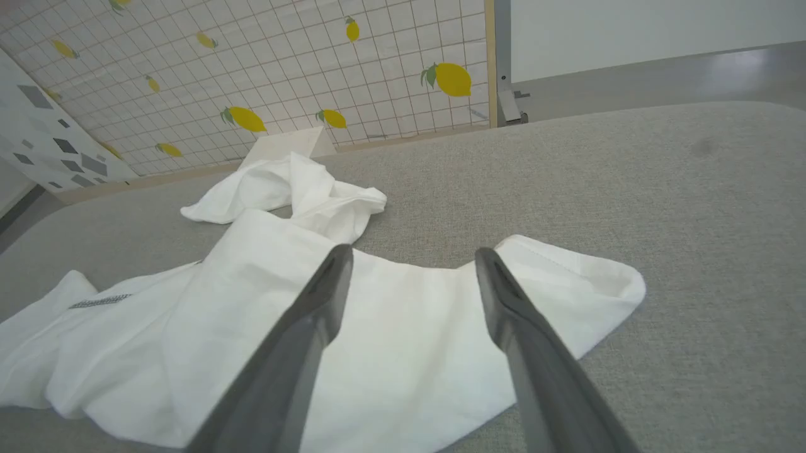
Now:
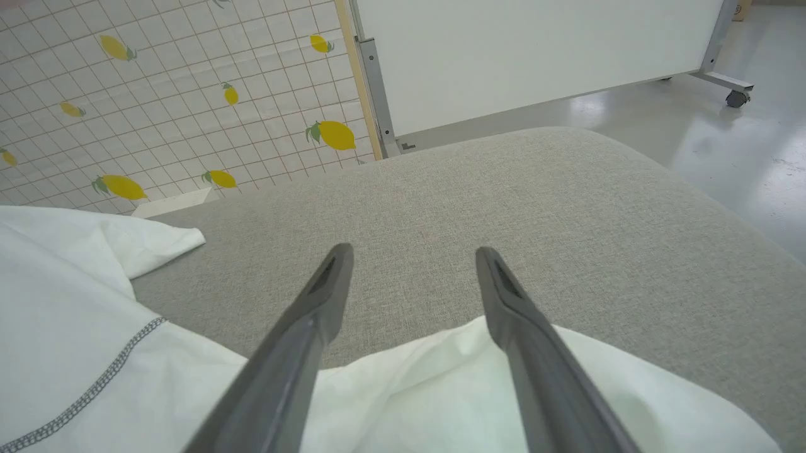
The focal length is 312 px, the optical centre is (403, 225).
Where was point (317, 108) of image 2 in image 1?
[437, 48]
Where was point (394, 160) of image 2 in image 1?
[560, 128]
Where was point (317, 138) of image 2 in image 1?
[432, 82]
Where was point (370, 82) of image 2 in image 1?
[496, 18]
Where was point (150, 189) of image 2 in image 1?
[269, 123]
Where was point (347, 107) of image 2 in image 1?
[470, 48]
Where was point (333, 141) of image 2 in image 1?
[448, 87]
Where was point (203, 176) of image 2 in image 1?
[317, 114]
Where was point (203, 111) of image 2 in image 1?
[323, 47]
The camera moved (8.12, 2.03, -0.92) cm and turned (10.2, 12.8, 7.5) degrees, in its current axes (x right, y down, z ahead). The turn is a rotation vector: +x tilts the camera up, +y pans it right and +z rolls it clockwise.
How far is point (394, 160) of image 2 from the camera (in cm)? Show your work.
Match in image 1: (560, 128)
Lens distortion: small
Corrected for the turn = (560, 128) rotated by (-10.2, -12.8, -7.5) degrees = (467, 178)
Parallax in x = 467 − 394 = 73 px
Pixels from centre = 467 − 403 = 64 px
Depth = (focal length × move right − pixels from centre × move ahead) / parallax = (312 × 8.12 − 64 × (-0.92)) / 73 = (2533.44 − (-58.88)) / 73 = 2592.32 / 73 = 35.5 cm
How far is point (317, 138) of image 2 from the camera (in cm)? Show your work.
Match in image 1: (432, 82)
Lens distortion: small
Corrected for the turn = (432, 82) rotated by (-10.2, -12.8, -7.5) degrees = (348, 146)
Parallax in x = 348 − 317 = 31 px
Pixels from centre = 348 − 403 = -55 px
Depth = (focal length × move right − pixels from centre × move ahead) / parallax = (312 × 8.12 − (-55) × (-0.92)) / 31 = (2533.44 − 50.6) / 31 = 2482.84 / 31 = 80.1 cm
